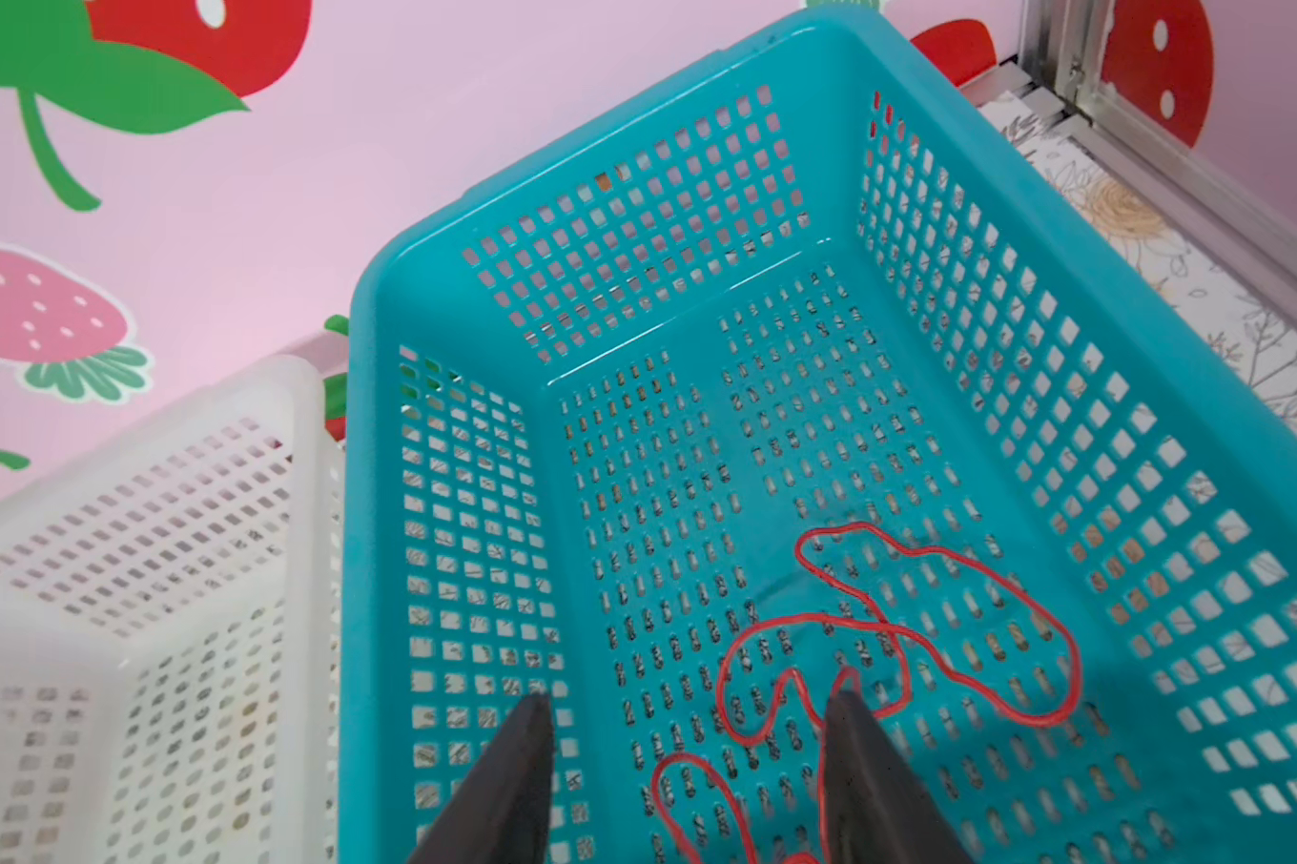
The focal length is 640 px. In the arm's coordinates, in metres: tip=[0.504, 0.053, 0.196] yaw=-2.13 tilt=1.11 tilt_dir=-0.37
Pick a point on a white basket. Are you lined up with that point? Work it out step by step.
White basket: pixel (61, 745)
Where the gripper would land if lowered vertically: (852, 797)
Error right in the picture ~ -0.402 m
Error up in the picture ~ 0.029 m
Picture right, in the arm's axes = (cos(yaw), sin(yaw)) = (cos(-2.13), sin(-2.13)) = (-0.531, -0.848)
Picture up, in the arm's axes = (-sin(yaw), cos(yaw)) = (0.848, -0.531)
Move = error right * picture right + error up * picture up = -0.402 * (-0.531, -0.848) + 0.029 * (0.848, -0.531) = (0.238, 0.325) m
New position = tip + move = (0.504, 0.053) + (0.238, 0.325) = (0.742, 0.378) m
Distance to move = sqrt(0.238**2 + 0.325**2) = 0.403 m
Lined up (within 0.02 m)? 0.403 >= 0.02, so no
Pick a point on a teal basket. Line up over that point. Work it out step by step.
Teal basket: pixel (772, 316)
Where the gripper would land if lowered vertically: (852, 797)
Error right in the picture ~ -0.011 m
Error up in the picture ~ 0.203 m
Picture right, in the arm's axes = (cos(yaw), sin(yaw)) = (cos(-2.13), sin(-2.13)) = (-0.531, -0.848)
Picture up, in the arm's axes = (-sin(yaw), cos(yaw)) = (0.848, -0.531)
Move = error right * picture right + error up * picture up = -0.011 * (-0.531, -0.848) + 0.203 * (0.848, -0.531) = (0.178, -0.098) m
New position = tip + move = (0.504, 0.053) + (0.178, -0.098) = (0.682, -0.045) m
Distance to move = sqrt(0.178**2 + (-0.098)**2) = 0.203 m
Already lined up (within 0.02 m)? 0.203 >= 0.02, so no
